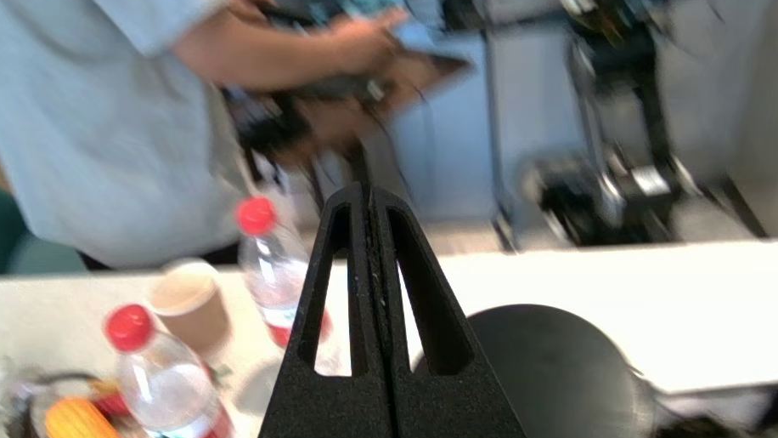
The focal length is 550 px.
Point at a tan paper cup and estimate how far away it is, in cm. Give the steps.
Pixel: (188, 315)
Edges: (164, 271), (230, 338)
Apparent size = sqrt((230 - 164)^2 + (338 - 271)^2) = 94 px
Real size ≈ 10.5 cm
Distance = focal length * real size / apparent size = 550 * 10.5 / 94 = 61.4 cm
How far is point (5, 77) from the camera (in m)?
0.69
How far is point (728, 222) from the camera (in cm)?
145.0
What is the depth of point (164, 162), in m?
0.78
